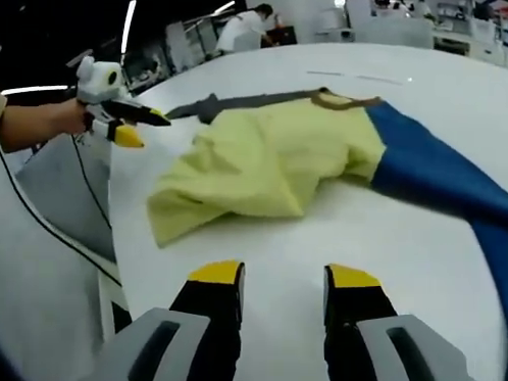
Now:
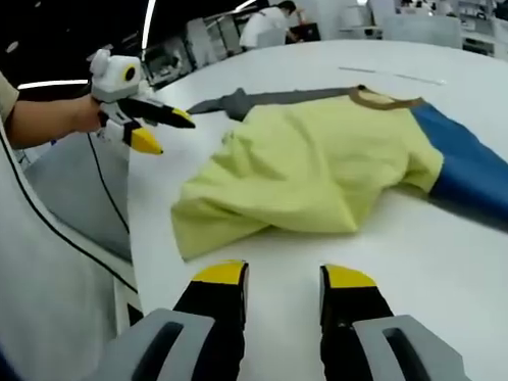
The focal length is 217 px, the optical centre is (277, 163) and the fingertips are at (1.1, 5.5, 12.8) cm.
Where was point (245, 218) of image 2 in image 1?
[208, 206]
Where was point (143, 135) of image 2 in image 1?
[125, 131]
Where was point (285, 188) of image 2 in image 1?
[240, 180]
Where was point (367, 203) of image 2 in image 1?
[309, 191]
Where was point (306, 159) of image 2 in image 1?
[259, 155]
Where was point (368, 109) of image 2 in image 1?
[325, 110]
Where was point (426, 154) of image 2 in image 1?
[367, 147]
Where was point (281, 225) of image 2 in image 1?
[237, 211]
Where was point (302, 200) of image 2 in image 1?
[254, 190]
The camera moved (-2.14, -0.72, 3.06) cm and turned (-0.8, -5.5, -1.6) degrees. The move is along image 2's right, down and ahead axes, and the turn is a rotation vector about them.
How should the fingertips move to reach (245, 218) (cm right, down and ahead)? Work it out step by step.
In image 1: (208, 206)
Lens distortion: too large to triangulate
Estimated depth ≈ 16.4 cm
Right of the camera ≈ -2.5 cm
Down from the camera ≈ 4.3 cm
Offset = (right, down, depth) - fingertips = (-2.5, 4.3, 16.4) - (1.1, 5.5, 12.8) = (-3.6, -1.2, 3.6) cm
Would the fingertips close on that exact spot? no
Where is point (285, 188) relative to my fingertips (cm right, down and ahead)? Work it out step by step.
In image 1: (240, 180)
Lens distortion: small
Without the rotation = (240, 180) rotated by (0.8, 5.5, 1.6) degrees = (261, 176)
Disparity in x = 261 - 285 = -24 px
Pixels from centre = 261 - 277 = -16 px
Depth = (focal length × move right - pixels from centre × move ahead) / disparity = (217 × (-2.14) - (-16) × 3.06) / (-24) = (-464.38 - (-48.96)) / (-24) = -415.42 / (-24) = 17.3 cm
Right of the camera = (x - centre x) × depth / focal length = (285 - 277) × 17.3 / 217 = 0.6 cm
Down from the camera = (y - centre y) × depth / focal length = (188 - 163) × 17.3 / 217 = 2.0 cm
Offset = (right, down, depth) - fingertips = (0.6, 2.0, 17.3) - (1.1, 5.5, 12.8) = (-0.5, -3.5, 4.5) cm
Would the fingertips close on that exact spot? no
